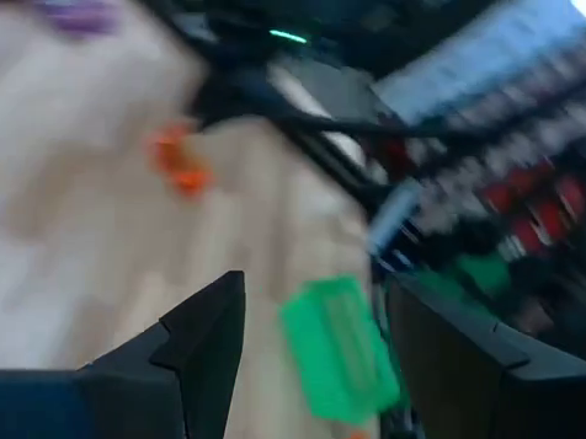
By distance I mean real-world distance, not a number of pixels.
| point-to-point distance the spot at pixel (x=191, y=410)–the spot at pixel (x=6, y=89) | 37.2 centimeters |
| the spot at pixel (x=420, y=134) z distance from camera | 64.1 centimeters |
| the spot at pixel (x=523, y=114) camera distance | 60.9 centimeters |
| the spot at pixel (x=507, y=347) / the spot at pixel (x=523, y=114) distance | 65.4 centimeters |
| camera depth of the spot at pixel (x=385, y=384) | 46.7 centimeters |
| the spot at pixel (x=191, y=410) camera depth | 6.2 centimeters |
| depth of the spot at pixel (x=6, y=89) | 32.5 centimeters |
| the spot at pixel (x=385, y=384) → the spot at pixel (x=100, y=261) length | 34.3 centimeters |
